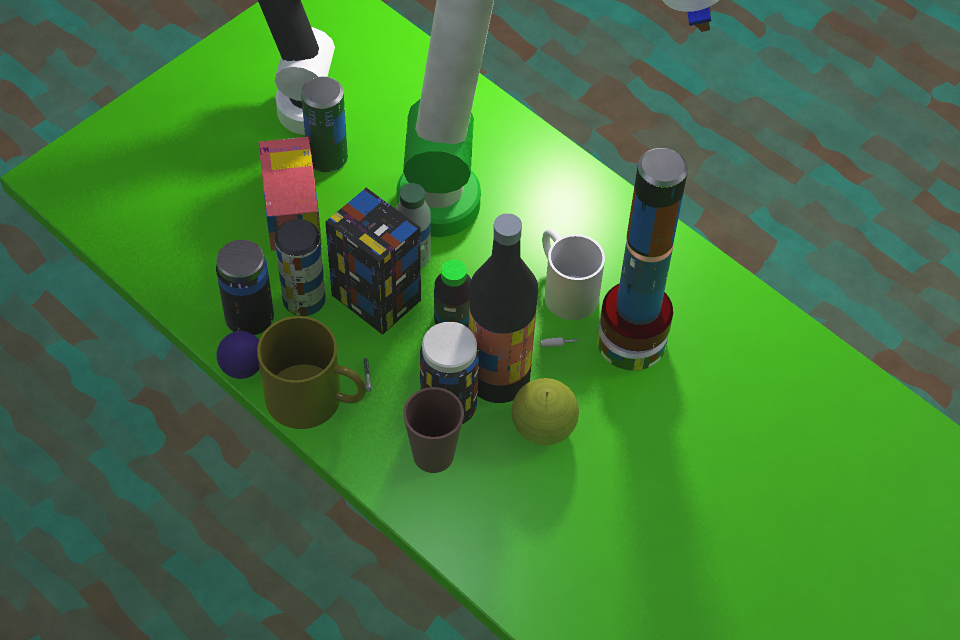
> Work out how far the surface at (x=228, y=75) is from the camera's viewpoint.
7.5 ft
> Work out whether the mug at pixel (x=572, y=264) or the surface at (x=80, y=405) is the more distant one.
The surface at (x=80, y=405)
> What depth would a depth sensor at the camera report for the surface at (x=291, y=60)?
7.0 ft
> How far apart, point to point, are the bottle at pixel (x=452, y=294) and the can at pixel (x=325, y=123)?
1.0 ft
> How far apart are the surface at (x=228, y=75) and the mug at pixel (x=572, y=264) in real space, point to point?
1.8 ft
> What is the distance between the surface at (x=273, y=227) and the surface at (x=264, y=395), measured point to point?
0.8 ft
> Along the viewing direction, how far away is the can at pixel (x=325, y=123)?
6.9 ft
